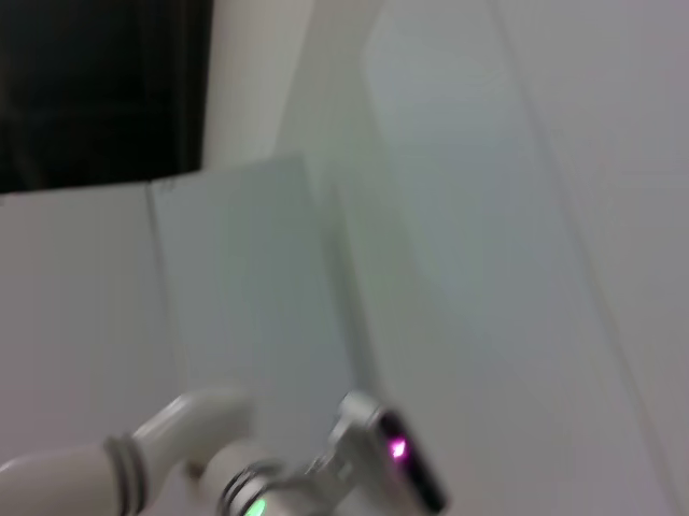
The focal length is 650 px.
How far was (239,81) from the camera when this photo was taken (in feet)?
6.092

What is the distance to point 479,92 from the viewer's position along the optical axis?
709 millimetres

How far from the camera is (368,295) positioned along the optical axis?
3.663 ft

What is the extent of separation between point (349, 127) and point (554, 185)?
1.768ft

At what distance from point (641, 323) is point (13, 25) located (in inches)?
112.76

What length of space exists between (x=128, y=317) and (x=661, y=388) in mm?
975

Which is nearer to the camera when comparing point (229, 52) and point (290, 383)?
point (290, 383)

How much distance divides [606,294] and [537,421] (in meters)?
0.193

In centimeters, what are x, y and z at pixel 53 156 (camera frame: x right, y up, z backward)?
(-157.3, 54.9, -347.0)

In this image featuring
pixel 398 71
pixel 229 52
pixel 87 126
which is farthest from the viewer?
pixel 87 126

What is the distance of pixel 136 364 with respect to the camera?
1.210 meters

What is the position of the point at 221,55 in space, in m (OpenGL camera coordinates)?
(-0.412, 0.649, -2.071)

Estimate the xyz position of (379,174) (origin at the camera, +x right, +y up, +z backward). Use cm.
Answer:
(4.3, 13.2, -99.8)

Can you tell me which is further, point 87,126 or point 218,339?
point 87,126

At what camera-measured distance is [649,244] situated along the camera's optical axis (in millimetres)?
519

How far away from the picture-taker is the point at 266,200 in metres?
1.316

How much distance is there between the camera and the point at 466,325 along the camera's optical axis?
0.806 metres

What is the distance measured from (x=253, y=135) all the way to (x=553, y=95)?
1.275 meters

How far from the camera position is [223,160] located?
227.3 cm

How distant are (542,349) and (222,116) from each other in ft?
5.656

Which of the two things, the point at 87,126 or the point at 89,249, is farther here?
the point at 87,126

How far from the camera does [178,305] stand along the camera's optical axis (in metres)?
1.249

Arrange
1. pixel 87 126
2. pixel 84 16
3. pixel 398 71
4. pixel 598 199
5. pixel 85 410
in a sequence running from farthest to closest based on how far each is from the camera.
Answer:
pixel 87 126
pixel 84 16
pixel 85 410
pixel 398 71
pixel 598 199
